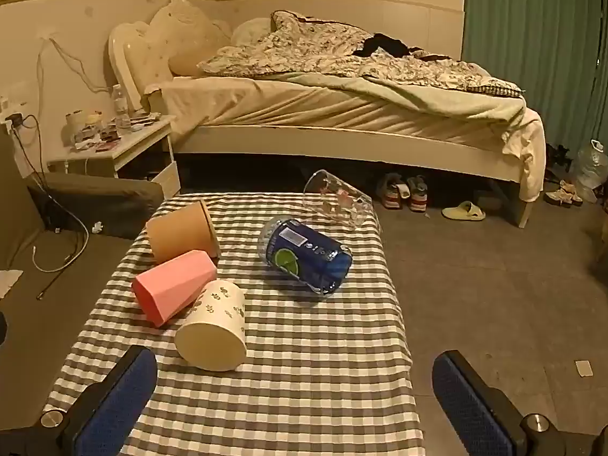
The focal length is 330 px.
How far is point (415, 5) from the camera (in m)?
2.035
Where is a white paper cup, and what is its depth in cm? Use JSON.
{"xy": [210, 338], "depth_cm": 30.2}
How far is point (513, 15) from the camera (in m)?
1.865
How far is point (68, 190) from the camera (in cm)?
85.1
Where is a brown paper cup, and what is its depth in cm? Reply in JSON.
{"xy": [187, 229], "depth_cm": 41.6}
